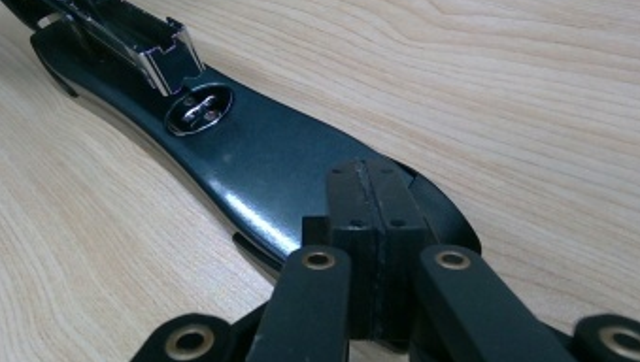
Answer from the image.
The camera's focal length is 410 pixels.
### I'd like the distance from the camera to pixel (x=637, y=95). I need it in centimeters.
14.3cm

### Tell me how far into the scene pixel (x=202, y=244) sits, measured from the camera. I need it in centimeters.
13.8cm

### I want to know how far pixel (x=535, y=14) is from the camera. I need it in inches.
7.1in

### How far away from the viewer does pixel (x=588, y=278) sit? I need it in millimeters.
110mm

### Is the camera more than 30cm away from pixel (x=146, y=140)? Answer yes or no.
no

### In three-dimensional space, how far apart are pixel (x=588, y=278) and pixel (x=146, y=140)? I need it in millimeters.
165mm

